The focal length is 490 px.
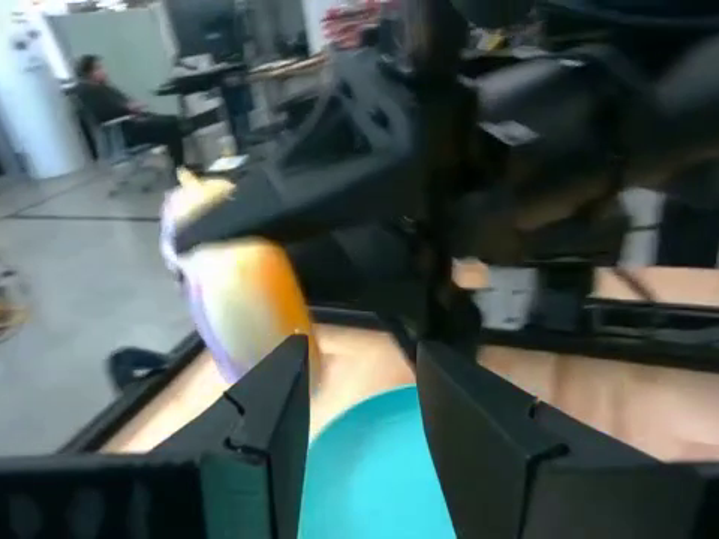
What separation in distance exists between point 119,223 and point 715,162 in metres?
4.419

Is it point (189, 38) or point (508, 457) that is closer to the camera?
point (508, 457)

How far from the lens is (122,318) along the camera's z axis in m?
2.601

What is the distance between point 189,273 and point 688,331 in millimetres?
480

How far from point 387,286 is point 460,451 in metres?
0.080

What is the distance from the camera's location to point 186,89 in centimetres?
342.3

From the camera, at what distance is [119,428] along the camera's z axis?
1.463 ft

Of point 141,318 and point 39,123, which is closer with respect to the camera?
point 141,318

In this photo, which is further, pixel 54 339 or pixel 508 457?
pixel 54 339

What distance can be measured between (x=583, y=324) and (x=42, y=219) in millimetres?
4855

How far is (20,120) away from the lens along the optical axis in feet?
14.198

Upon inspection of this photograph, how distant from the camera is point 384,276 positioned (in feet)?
0.523

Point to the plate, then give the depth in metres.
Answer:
[357,448], 0.379 metres

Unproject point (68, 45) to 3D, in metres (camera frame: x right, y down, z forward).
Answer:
(-2.454, -1.887, 3.893)

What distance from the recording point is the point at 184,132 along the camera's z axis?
3.902 meters

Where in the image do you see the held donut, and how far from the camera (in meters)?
(241, 292), 0.135 meters

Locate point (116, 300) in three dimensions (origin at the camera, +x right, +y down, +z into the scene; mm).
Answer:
(-1463, 185, 2802)

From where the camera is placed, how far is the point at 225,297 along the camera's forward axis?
0.441 ft

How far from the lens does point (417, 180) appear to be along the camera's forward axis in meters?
0.135
